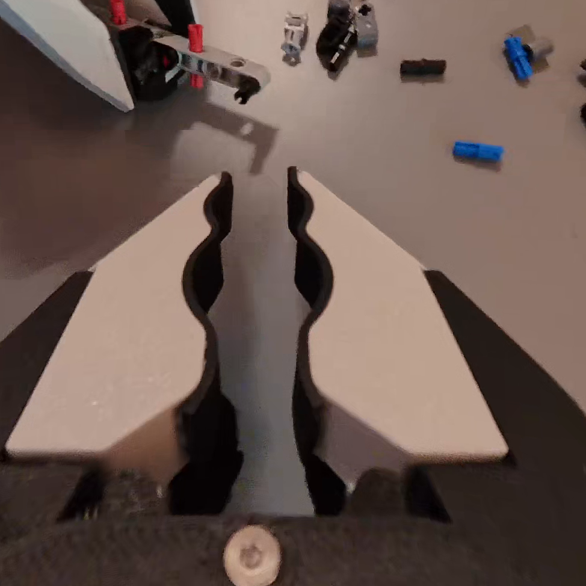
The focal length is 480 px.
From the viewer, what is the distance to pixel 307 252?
10.4 cm

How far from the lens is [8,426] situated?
0.07 meters

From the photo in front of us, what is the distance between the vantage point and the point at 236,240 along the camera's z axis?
6.71 inches

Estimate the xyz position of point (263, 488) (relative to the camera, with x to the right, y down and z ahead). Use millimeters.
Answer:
(-10, 58, 161)

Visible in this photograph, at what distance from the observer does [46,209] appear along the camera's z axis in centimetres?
17.3

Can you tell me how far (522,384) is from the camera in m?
0.08

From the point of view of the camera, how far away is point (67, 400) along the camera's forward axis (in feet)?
0.23

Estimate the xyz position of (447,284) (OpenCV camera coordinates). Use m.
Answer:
(0.028, -0.003, 0.094)

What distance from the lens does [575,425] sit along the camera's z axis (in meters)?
0.07

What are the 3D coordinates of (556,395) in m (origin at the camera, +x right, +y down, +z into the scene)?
(0.038, 0.014, 0.077)

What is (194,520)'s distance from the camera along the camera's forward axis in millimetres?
56

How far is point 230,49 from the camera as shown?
0.586ft
